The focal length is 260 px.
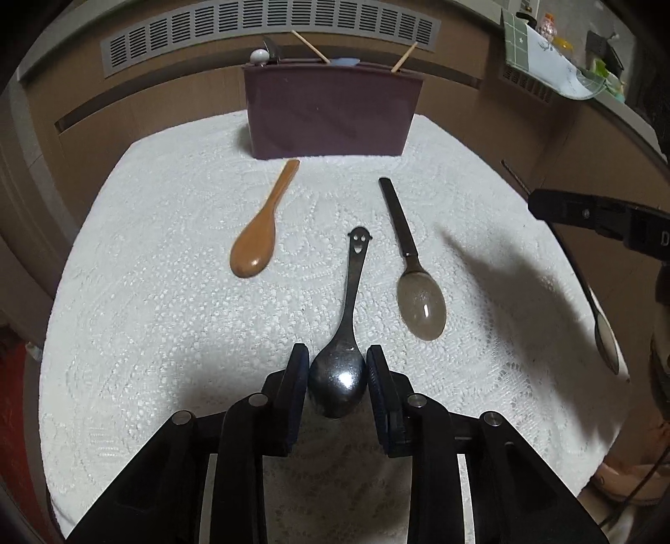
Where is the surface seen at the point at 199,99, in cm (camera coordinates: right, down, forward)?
(-22.5, -30.3, 30.2)

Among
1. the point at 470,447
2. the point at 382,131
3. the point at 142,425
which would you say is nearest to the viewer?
the point at 470,447

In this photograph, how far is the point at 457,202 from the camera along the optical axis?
235mm

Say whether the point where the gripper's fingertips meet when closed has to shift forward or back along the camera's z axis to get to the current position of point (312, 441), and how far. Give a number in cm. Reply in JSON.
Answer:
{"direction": "back", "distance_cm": 2.4}

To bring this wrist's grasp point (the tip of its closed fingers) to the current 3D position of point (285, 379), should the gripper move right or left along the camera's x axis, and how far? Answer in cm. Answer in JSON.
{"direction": "left", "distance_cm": 1.9}

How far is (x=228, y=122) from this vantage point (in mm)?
316

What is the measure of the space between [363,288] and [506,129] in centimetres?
70.0

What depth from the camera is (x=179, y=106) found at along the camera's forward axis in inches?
11.64

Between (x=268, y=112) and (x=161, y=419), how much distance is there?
0.26 metres

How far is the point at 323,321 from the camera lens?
14.6 cm

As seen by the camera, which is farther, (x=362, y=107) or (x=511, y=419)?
(x=362, y=107)

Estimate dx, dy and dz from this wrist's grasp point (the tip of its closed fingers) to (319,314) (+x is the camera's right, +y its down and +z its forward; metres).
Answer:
(-0.009, -0.016, 0.018)

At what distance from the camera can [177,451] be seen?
0.05 metres

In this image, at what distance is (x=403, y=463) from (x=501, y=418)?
0.06 meters

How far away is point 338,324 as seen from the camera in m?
0.15

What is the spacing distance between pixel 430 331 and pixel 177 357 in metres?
0.15

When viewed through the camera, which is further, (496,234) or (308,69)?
(496,234)

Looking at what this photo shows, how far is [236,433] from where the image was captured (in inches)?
2.40

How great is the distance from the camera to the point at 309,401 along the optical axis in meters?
0.12

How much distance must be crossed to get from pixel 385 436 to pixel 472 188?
0.947ft

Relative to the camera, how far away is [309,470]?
0.10 meters

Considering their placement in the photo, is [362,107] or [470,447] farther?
[362,107]

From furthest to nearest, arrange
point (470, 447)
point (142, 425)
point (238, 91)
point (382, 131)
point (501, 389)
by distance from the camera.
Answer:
point (238, 91) → point (382, 131) → point (501, 389) → point (142, 425) → point (470, 447)

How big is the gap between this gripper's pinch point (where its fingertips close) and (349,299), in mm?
34

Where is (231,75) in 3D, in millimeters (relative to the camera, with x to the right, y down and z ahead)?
(-167, -334, 290)

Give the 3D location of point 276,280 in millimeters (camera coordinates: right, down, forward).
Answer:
(-37, -1, 159)

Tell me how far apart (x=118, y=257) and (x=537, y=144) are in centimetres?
101.0
